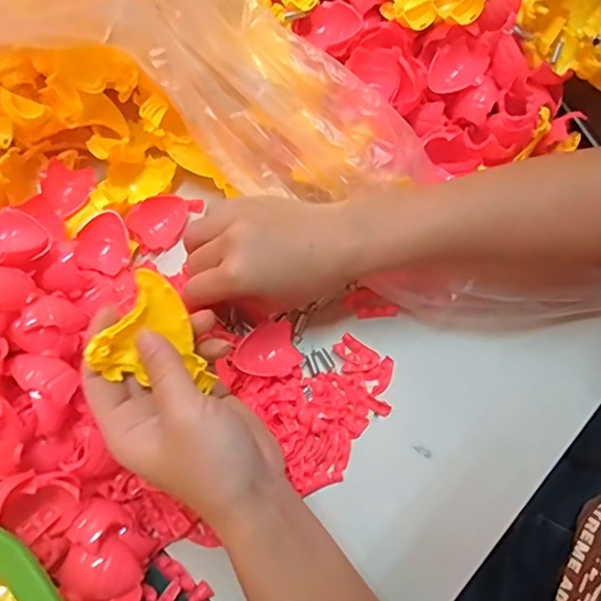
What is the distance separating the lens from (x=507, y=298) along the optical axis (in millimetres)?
386

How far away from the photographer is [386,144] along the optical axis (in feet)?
1.186

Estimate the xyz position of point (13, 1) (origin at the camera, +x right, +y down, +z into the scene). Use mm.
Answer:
(-165, -173, 320)

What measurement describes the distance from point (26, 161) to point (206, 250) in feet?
0.562

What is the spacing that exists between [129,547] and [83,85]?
0.321 m

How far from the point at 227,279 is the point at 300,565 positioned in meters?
0.162

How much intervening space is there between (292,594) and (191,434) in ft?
0.318

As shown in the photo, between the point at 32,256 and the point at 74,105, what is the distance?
0.412ft

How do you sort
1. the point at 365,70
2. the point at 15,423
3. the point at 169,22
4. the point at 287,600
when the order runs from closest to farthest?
1. the point at 287,600
2. the point at 15,423
3. the point at 169,22
4. the point at 365,70

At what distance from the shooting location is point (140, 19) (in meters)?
0.363

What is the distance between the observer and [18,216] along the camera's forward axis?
0.358m

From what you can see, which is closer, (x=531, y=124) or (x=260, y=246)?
(x=260, y=246)

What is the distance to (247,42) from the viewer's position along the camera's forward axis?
0.360 meters

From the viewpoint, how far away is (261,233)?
1.107ft

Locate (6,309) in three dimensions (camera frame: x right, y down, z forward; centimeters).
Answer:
(-17.0, 0.5, 32.5)

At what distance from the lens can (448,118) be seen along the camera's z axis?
0.417 meters

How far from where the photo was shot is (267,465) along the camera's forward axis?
0.294 m

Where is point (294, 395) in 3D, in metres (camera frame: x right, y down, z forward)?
(-0.003, 0.066, 0.386)

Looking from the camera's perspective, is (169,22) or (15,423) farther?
(169,22)

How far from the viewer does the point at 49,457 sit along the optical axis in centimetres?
34.7

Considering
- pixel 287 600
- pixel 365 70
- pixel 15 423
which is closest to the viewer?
pixel 287 600

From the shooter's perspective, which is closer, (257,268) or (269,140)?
(257,268)

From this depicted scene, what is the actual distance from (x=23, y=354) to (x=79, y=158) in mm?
175
